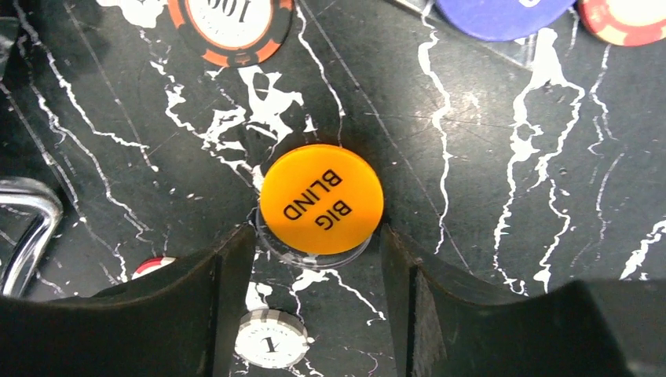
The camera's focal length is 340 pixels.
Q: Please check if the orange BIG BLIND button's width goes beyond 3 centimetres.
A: Yes
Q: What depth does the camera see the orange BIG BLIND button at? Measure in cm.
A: 13.3 centimetres
